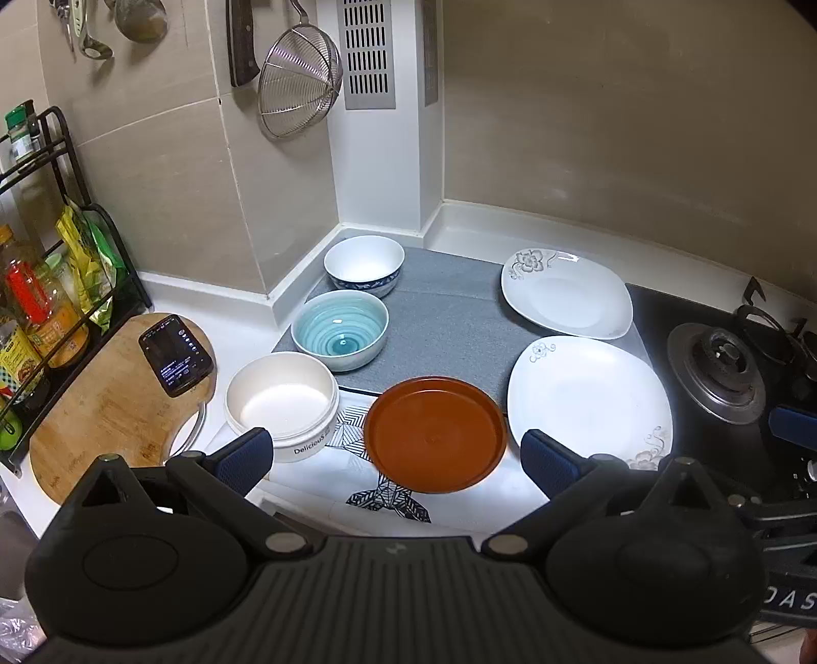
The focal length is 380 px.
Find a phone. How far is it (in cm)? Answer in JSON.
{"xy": [175, 353], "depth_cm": 42.8}
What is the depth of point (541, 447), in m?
0.118
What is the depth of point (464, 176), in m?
0.637
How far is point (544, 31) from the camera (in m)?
0.418
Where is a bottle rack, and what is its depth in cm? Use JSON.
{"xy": [107, 225], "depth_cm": 42.8}
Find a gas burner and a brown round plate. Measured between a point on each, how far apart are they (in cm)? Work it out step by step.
Gas burner: pixel (722, 370), depth ~ 38.7 cm
Brown round plate: pixel (435, 433), depth ~ 38.2 cm
Difference across the image ~ 41.8 cm
Depth difference = 38.7 - 38.2 = 0.5 cm
Straight-line distance = sqrt(difference across the image**2 + depth difference**2) = sqrt(41.8**2 + 0.5**2) = 41.8 cm
